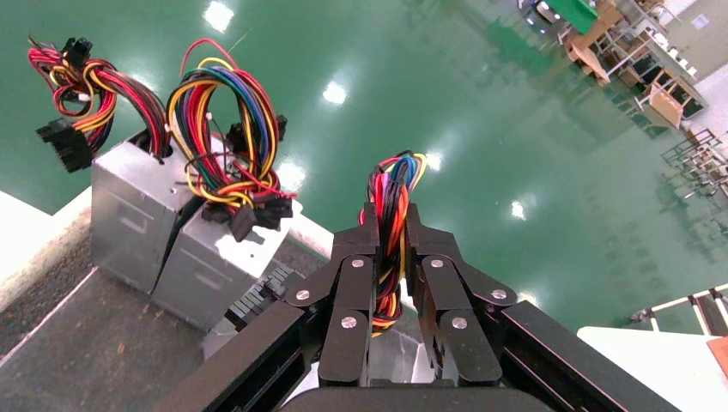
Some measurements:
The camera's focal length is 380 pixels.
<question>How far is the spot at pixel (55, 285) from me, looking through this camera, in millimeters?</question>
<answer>Measured from the camera, the spot at pixel (55, 285) is 303mm away.</answer>
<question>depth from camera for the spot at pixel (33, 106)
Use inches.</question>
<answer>The camera sees the spot at pixel (33, 106) at a depth of 48in.</answer>
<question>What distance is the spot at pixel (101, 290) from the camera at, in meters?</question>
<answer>The distance between the lens and the spot at pixel (101, 290) is 0.34m.</answer>
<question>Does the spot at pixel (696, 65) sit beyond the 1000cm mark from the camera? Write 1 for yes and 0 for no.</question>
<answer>0</answer>
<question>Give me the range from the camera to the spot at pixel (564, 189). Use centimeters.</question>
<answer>The depth of the spot at pixel (564, 189) is 277cm.</answer>
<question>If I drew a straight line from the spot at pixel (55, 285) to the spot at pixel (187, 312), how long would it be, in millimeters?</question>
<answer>Between the spot at pixel (55, 285) and the spot at pixel (187, 312), the distance is 104mm.</answer>
